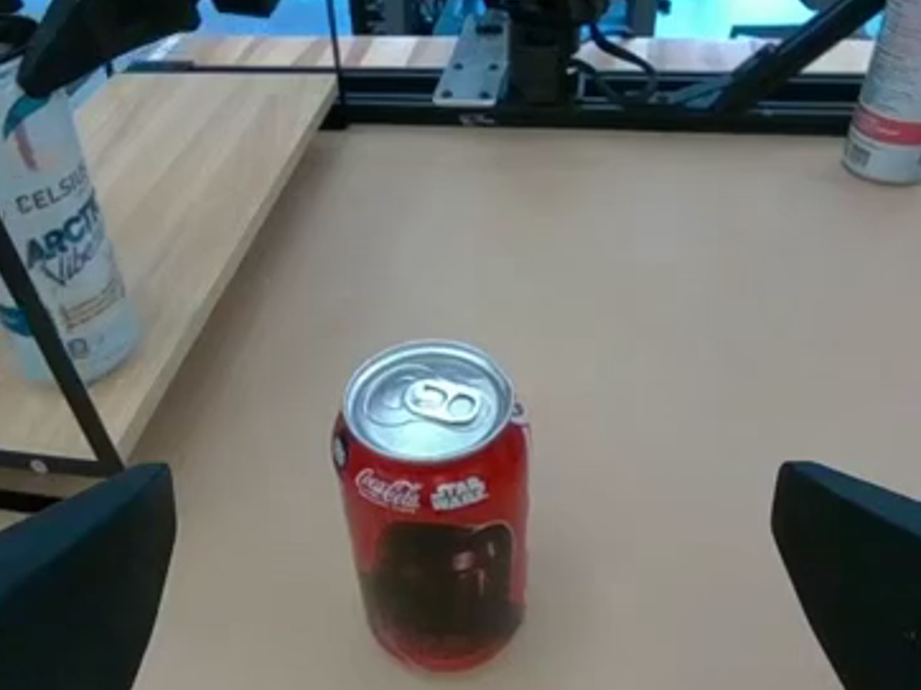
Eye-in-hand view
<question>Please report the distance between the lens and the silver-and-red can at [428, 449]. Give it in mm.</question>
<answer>Roughly 256 mm.</answer>
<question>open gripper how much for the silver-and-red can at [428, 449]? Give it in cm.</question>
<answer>It measures about 6.1 cm.</answer>
